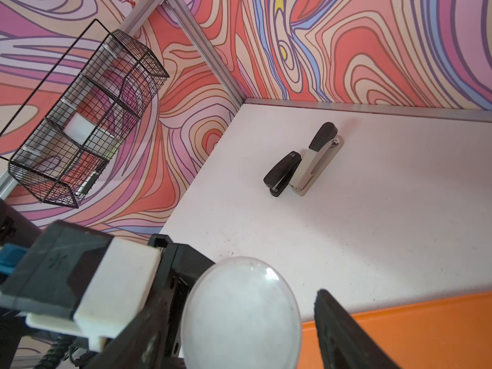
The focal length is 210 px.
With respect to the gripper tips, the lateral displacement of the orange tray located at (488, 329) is 28 cm to the right.
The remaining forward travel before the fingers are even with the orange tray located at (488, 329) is 8 cm.
